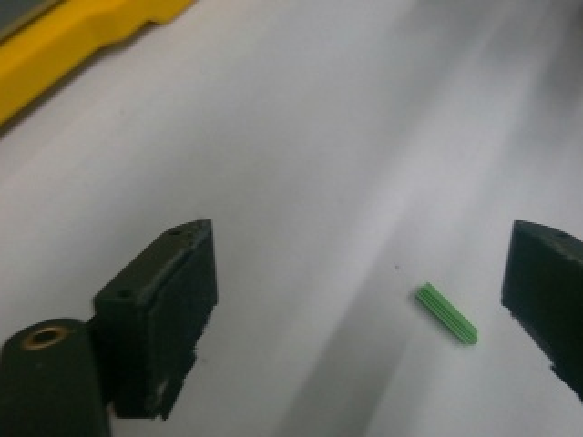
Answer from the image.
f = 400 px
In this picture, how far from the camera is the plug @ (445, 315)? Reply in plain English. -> As far as I can tell, the plug @ (445, 315) is 135mm from the camera.
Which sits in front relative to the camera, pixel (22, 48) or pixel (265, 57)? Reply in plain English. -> Comparing pixel (22, 48) and pixel (265, 57), the smaller distance from the camera belongs to pixel (22, 48).
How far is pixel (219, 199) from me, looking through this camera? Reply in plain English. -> Measured from the camera, pixel (219, 199) is 155mm away.
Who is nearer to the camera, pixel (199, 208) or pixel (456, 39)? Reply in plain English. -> Out of pixel (199, 208) and pixel (456, 39), closest to the camera is pixel (199, 208).
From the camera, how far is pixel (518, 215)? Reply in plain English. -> Pixel (518, 215) is at a depth of 157mm.
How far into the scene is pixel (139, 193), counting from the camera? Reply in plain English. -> The depth at pixel (139, 193) is 155mm.
